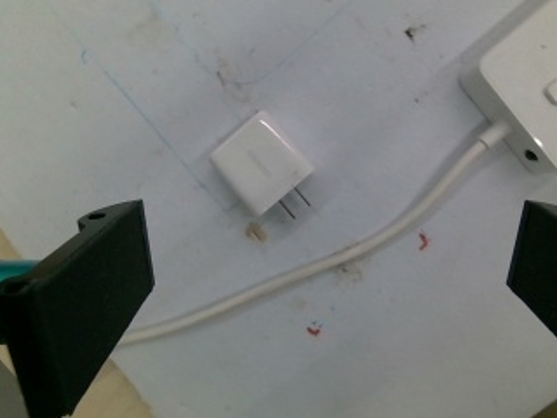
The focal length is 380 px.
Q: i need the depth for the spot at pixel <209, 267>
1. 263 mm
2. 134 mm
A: 1.
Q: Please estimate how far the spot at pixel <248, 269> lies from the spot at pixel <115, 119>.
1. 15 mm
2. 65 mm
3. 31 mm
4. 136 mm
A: 4.
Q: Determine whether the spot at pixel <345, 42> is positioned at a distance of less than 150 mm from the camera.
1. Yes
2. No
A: 2.
